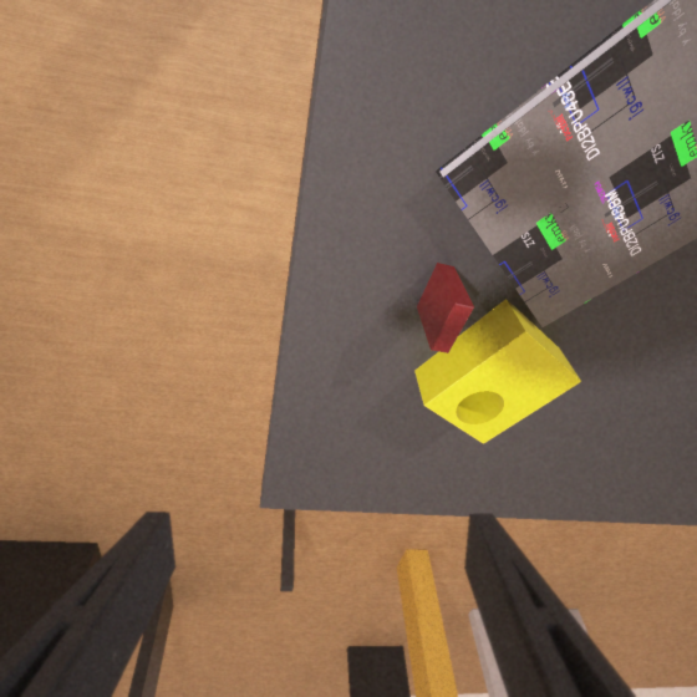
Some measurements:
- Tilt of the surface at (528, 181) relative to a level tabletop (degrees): 0
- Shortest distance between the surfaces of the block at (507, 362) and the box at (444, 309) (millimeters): 36
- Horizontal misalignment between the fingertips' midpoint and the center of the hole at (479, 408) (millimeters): 209
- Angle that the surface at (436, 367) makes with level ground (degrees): 90
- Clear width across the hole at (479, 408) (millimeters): 38
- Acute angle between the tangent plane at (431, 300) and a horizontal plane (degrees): 90
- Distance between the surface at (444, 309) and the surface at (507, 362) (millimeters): 73
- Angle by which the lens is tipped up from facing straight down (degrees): 40
